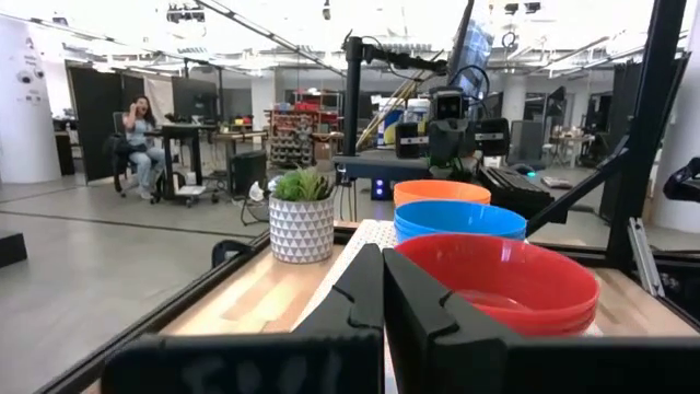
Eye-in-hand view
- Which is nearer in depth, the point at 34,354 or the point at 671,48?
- The point at 671,48.
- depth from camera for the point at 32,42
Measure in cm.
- ~426 cm.
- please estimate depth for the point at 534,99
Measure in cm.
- ~477 cm.
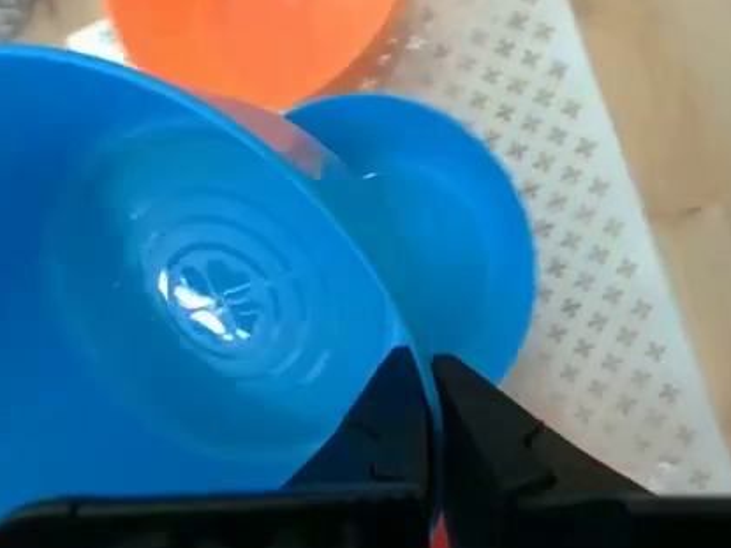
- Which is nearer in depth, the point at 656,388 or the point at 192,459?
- The point at 192,459.
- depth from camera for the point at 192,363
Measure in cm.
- ~15 cm.
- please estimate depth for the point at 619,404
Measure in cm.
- ~21 cm.
